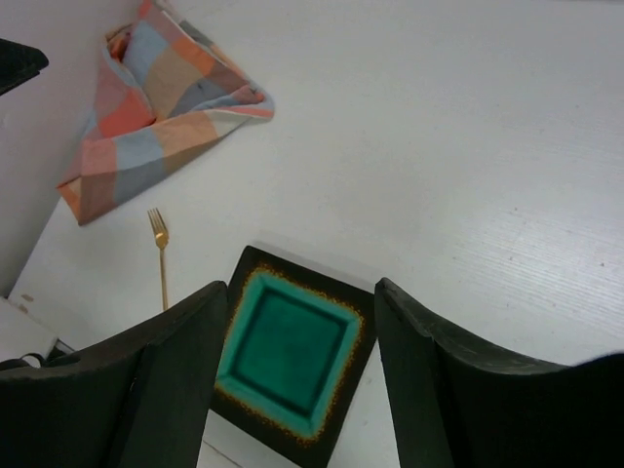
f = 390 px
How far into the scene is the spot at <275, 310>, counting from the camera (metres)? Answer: Looks like 0.493m.
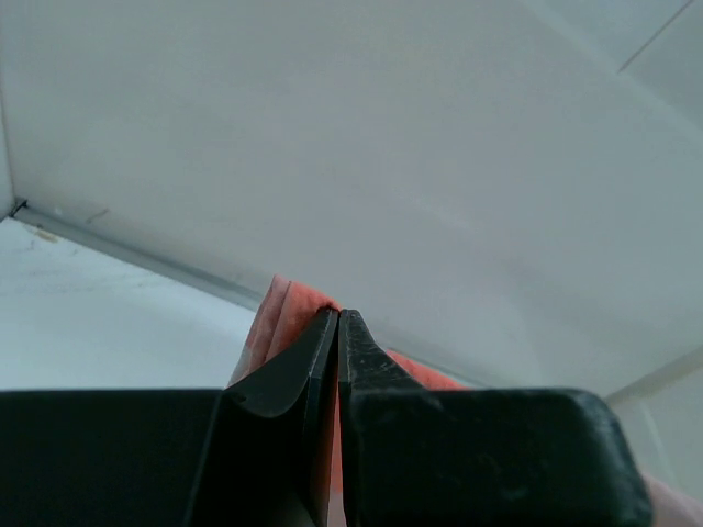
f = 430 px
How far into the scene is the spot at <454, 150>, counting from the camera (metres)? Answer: Looks like 0.520m.
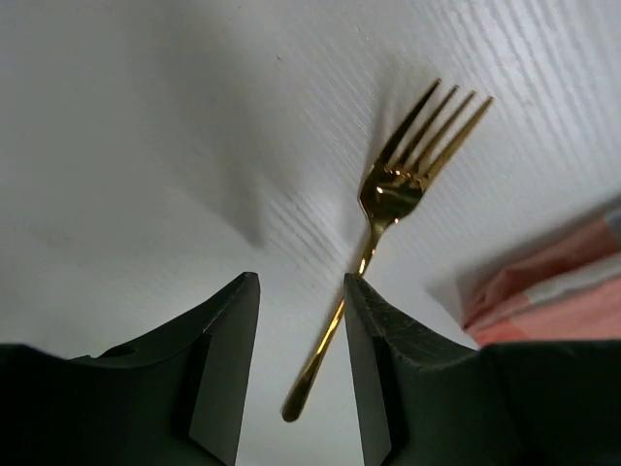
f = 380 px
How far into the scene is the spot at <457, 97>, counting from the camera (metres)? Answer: Looks like 0.124m.
